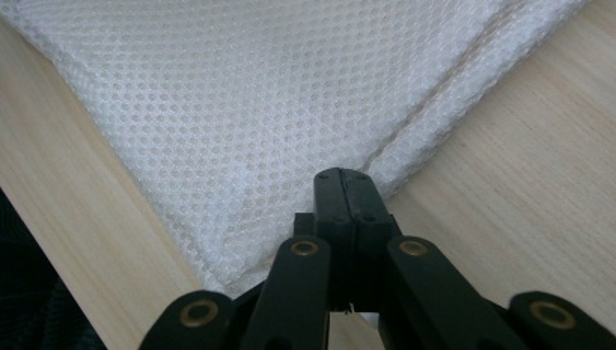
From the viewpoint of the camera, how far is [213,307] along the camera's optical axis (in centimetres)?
5.6

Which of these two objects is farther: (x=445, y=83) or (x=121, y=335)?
(x=121, y=335)

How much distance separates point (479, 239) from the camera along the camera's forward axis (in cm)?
10.8

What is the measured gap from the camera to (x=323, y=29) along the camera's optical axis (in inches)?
4.98

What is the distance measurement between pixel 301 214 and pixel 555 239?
84 mm

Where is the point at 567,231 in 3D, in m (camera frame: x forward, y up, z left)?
(0.104, -0.018, -0.084)

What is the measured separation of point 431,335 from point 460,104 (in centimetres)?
7.2

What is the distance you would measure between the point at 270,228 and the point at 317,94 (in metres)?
0.055

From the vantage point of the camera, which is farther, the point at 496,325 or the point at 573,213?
the point at 573,213

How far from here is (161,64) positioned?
0.136 meters

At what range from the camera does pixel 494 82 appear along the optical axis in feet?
0.364

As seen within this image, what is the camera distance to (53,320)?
15.9 cm

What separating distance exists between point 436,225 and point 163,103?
10.7cm

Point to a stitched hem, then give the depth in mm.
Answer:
(414, 127), 97 mm

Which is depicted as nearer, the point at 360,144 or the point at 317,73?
the point at 360,144

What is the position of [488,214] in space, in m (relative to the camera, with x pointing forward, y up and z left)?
(0.109, -0.013, -0.061)

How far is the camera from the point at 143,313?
126 mm

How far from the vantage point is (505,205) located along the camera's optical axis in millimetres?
108
